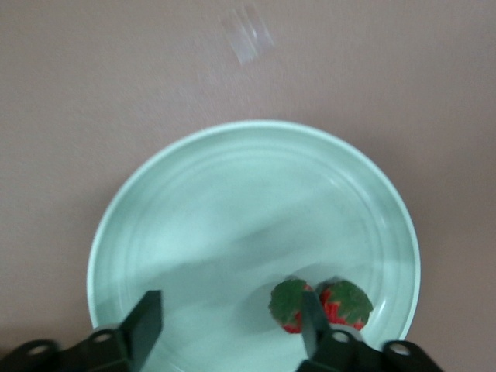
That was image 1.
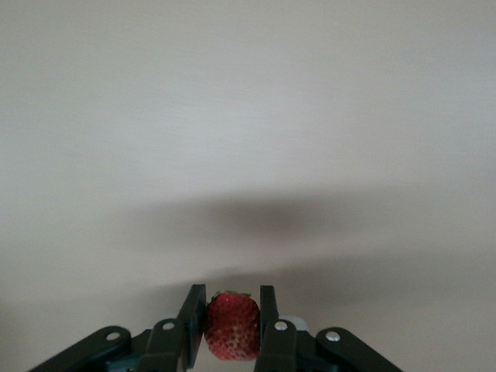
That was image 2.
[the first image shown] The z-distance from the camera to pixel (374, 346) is 198 millimeters.
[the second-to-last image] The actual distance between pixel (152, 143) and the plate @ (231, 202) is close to 61 millimeters.
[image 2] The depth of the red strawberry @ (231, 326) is 141 millimeters.
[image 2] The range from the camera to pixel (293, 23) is 190 millimeters.
